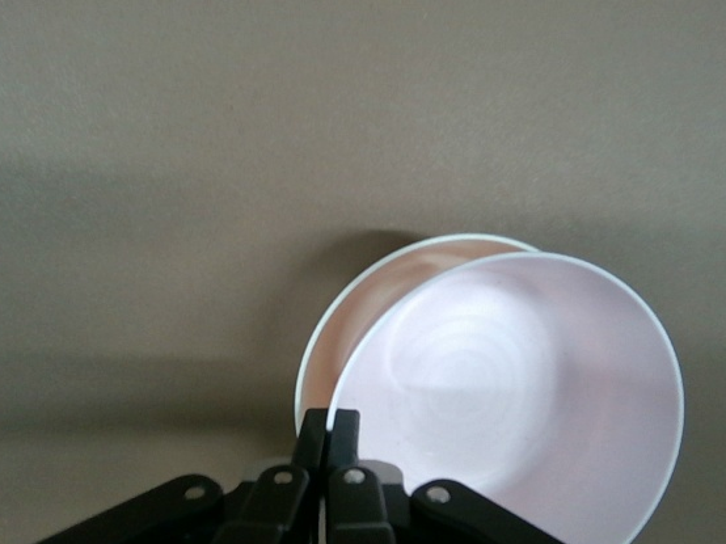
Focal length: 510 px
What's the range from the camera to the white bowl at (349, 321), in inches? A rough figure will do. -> about 8in
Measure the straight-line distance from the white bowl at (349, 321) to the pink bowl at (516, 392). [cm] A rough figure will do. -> about 7cm
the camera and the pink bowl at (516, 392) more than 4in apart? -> yes
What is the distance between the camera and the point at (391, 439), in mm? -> about 193mm
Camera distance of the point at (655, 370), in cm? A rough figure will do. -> about 17cm
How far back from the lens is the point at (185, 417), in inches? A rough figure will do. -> about 8in
